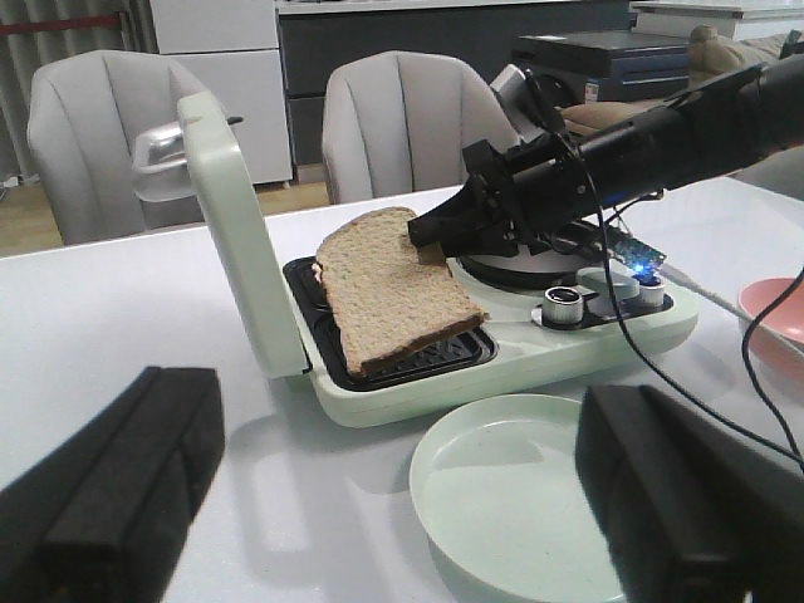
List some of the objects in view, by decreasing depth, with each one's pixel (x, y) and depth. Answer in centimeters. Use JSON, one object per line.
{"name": "black box", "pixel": [617, 65], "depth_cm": 206.0}
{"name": "gray chair", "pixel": [88, 111], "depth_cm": 154.4}
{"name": "gray chair", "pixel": [396, 122], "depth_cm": 146.3}
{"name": "light green plate", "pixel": [494, 484], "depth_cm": 43.3}

